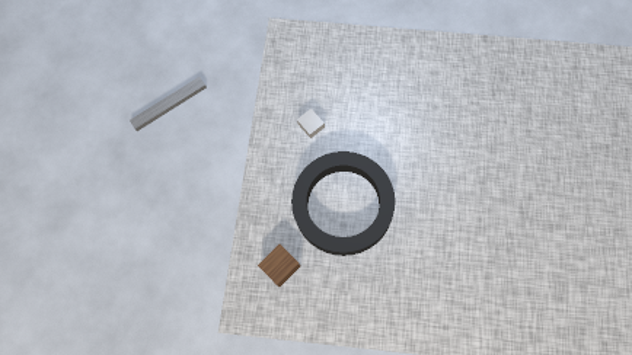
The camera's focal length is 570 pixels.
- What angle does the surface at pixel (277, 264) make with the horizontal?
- 0°.
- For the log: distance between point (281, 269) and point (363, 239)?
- 8.7 cm.
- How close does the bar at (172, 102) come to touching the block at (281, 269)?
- 20.4 cm.
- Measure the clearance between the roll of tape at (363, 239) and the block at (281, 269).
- 2.3 cm.
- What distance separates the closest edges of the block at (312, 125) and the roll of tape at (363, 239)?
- 3.1 cm.
